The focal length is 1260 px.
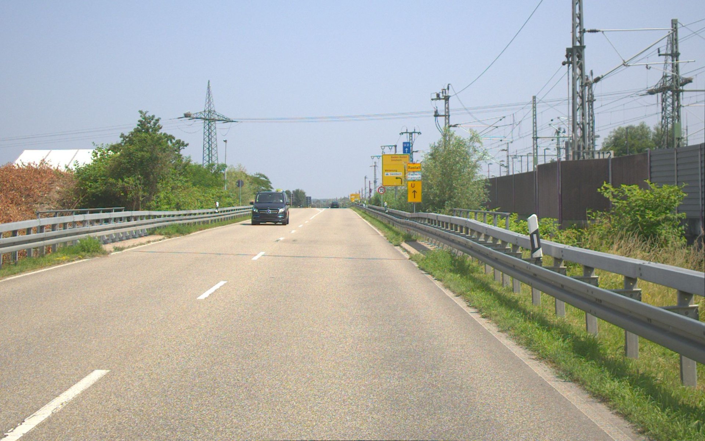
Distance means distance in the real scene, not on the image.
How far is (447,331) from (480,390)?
4.46 m

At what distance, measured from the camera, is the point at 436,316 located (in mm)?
16490

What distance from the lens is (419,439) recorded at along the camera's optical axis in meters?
8.12

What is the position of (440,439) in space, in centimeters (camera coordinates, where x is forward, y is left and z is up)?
(817, -59, -144)

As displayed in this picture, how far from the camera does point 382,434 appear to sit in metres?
8.20

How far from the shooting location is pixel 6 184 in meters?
59.6

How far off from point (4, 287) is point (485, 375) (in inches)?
467

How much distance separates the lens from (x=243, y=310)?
56.6 feet

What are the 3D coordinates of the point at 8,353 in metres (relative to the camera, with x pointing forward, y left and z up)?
(12.27, 3.33, -1.33)

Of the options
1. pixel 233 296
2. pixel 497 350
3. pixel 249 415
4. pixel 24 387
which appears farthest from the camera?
pixel 233 296

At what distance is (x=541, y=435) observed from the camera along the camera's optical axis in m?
8.22

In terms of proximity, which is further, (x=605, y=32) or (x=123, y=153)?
(x=123, y=153)

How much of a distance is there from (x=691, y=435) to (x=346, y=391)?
10.9 ft

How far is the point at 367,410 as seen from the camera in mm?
9204

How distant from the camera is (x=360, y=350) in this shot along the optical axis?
12856mm

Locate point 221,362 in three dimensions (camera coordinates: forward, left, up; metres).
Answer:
(11.84, 1.21, -1.37)

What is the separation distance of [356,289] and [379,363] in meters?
9.63

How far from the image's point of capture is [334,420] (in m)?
8.87

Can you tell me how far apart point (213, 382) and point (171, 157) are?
43.1 meters

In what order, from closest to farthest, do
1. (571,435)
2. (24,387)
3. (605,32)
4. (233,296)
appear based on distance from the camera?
(571,435) < (24,387) < (233,296) < (605,32)

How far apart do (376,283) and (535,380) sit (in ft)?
40.7

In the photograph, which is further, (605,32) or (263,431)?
(605,32)

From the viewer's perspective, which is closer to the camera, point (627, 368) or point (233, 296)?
point (627, 368)
